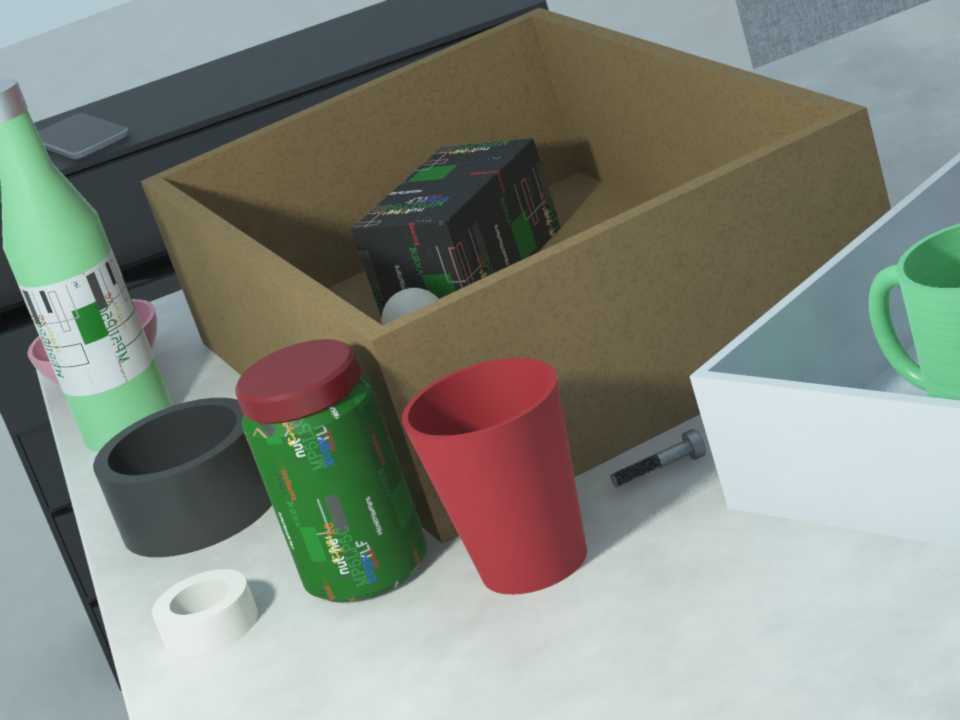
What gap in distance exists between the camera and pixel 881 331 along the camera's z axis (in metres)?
1.141

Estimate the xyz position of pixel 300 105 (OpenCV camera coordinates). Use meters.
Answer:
(-0.189, -0.268, 2.446)

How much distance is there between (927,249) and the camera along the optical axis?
110.4cm

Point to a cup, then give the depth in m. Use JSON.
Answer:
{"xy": [503, 470], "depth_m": 1.088}

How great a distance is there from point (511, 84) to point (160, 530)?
460mm

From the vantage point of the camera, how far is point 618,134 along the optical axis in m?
1.522

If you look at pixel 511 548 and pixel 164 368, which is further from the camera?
pixel 164 368

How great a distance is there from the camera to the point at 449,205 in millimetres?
1437

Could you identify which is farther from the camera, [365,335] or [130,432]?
[130,432]

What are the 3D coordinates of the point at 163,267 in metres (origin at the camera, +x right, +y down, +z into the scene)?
(-0.363, -0.106, 2.660)

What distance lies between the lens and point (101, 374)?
140.7 cm

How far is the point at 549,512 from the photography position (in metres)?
1.108

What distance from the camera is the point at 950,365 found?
1068 mm

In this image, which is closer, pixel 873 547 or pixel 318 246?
pixel 873 547

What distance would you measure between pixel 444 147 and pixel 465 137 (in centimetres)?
3.7

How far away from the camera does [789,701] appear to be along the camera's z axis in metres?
0.981

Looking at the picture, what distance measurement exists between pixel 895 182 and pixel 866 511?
1.361 feet

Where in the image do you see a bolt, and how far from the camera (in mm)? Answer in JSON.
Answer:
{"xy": [662, 458], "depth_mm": 1188}

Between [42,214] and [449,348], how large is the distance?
327 mm
